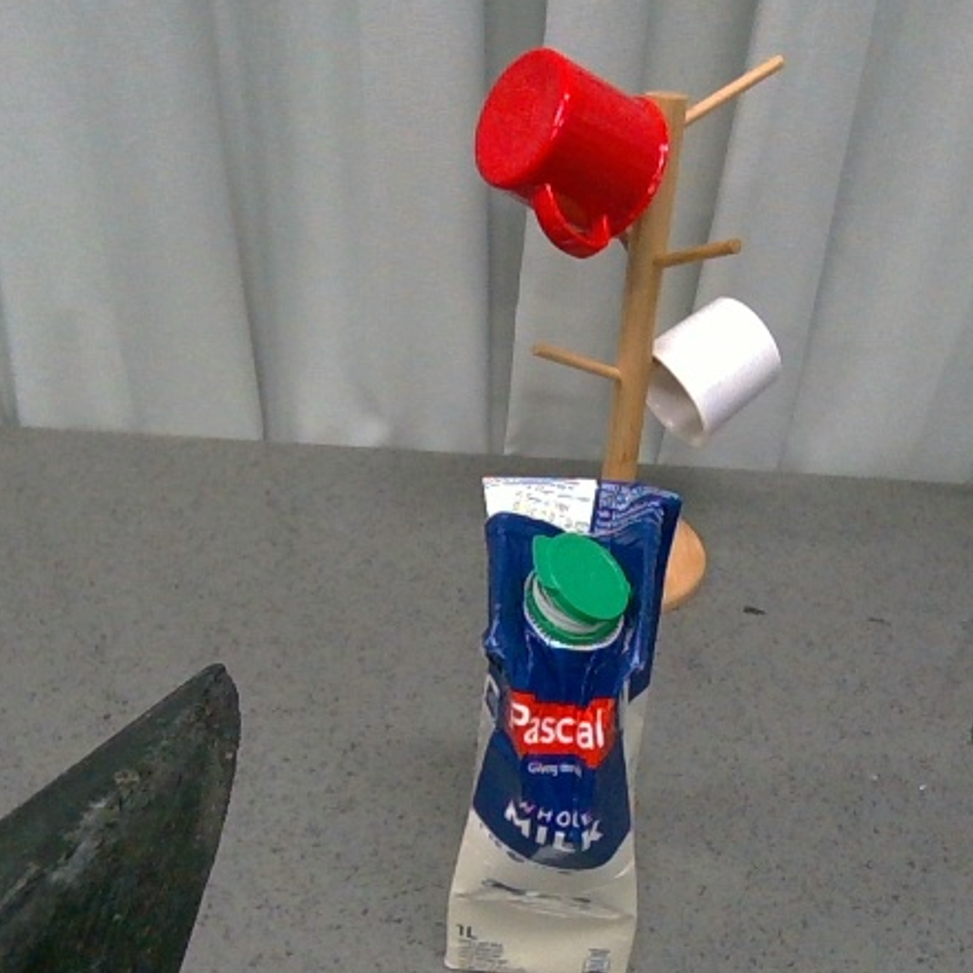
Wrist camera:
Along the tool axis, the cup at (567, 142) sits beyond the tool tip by 35.8 cm.
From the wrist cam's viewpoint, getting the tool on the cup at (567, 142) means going up.
